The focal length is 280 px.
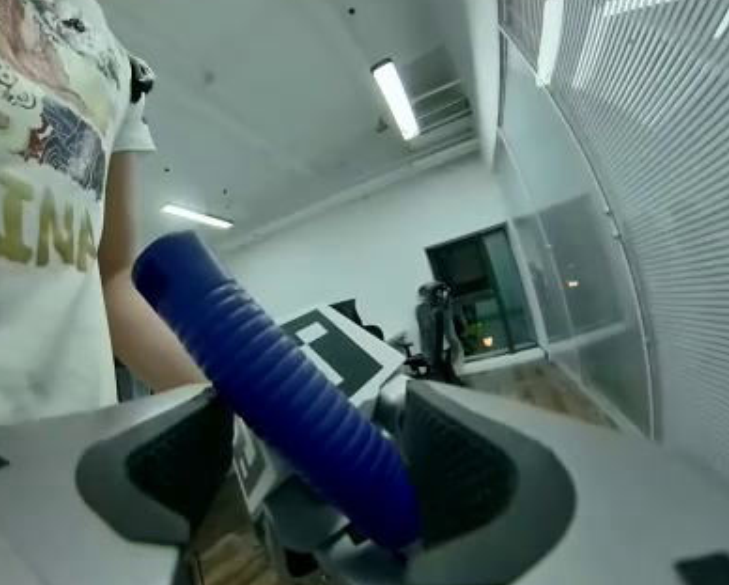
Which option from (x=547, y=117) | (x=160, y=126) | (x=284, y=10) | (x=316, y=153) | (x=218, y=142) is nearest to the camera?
(x=547, y=117)

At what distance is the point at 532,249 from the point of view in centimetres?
307.1

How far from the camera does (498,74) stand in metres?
1.715

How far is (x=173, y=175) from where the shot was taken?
3.403 meters

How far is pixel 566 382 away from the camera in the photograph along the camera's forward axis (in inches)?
102.72

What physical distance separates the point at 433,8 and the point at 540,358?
446.2 centimetres

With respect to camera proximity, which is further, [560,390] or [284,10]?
[560,390]

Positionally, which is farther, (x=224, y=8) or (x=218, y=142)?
(x=218, y=142)

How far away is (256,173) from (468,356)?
4.427 metres

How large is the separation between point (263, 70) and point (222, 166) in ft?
5.684

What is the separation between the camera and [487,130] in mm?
2916

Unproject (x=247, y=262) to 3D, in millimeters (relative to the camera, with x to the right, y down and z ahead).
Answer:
(-2331, -564, 5306)

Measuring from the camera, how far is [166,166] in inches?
124.36

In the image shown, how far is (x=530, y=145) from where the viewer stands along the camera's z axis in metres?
1.892

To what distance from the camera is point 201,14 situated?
59.12 inches

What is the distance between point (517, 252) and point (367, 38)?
11.338 ft

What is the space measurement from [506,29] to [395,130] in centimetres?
278.1

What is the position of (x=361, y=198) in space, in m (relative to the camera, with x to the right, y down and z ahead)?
(-0.021, -1.556, 4.557)

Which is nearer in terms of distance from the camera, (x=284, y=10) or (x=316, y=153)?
(x=284, y=10)

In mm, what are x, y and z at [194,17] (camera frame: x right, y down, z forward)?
(-1431, -2409, 1504)

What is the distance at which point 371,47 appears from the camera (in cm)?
253.7

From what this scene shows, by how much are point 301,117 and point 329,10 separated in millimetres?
1508

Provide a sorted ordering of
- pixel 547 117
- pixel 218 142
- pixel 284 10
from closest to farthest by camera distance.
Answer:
pixel 547 117, pixel 284 10, pixel 218 142
